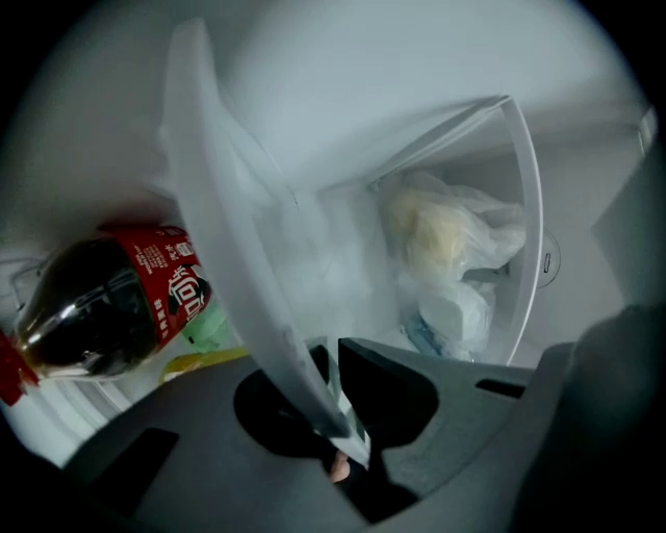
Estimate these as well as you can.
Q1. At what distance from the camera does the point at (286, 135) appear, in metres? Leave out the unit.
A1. 0.082

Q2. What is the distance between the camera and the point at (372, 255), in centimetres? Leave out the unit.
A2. 34.9

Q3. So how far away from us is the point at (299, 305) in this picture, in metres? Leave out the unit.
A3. 0.343

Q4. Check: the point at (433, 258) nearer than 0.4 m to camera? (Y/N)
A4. Y

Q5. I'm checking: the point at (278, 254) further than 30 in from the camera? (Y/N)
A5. N

